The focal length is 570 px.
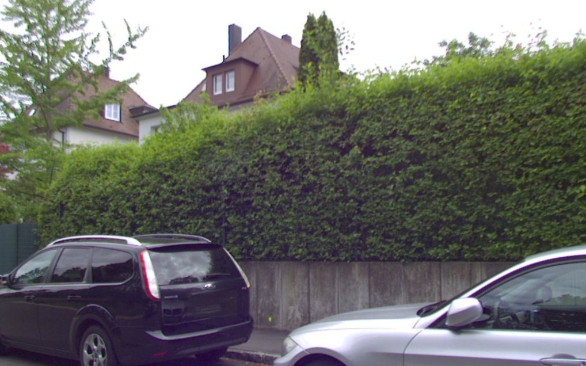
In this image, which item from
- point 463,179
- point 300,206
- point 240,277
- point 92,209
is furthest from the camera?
point 92,209

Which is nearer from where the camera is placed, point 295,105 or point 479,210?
point 479,210

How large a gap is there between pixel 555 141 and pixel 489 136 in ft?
2.62

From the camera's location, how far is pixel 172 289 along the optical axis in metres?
5.62

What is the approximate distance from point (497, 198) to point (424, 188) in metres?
0.95

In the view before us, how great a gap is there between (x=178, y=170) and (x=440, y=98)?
5036 millimetres

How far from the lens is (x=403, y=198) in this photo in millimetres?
7423

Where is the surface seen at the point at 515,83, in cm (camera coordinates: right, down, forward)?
(265, -115, 712)

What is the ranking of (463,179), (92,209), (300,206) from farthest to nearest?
(92,209)
(300,206)
(463,179)

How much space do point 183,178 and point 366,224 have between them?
3908 millimetres

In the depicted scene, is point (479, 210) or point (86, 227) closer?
point (479, 210)

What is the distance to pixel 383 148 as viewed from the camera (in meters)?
8.73

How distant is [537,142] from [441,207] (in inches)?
50.1

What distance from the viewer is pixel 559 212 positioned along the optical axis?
20.7 ft

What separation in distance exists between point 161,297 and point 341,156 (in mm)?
3657

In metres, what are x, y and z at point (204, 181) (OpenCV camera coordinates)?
(-1.53, -0.02, 9.80)

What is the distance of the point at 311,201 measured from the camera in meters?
9.32

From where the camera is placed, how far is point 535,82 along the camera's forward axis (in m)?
6.92

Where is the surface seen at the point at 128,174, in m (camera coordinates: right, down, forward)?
(-3.23, -0.15, 11.14)

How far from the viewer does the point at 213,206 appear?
31.3 ft

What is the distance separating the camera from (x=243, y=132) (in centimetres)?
987

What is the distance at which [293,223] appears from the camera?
914 centimetres

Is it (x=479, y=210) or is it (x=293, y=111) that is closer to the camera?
(x=479, y=210)
